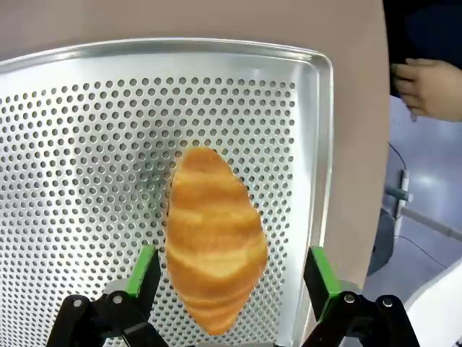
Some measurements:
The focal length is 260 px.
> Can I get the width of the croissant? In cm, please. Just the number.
6.5
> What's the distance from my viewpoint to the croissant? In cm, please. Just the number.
14.6
